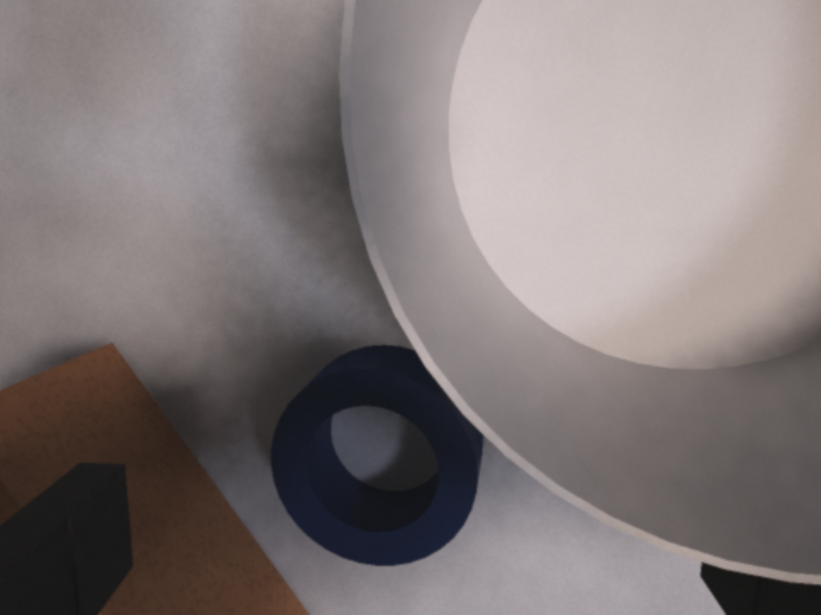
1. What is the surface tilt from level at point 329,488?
90°
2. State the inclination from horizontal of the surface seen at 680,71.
0°
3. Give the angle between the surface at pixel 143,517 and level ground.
90°
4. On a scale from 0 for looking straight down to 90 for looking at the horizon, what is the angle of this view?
17°
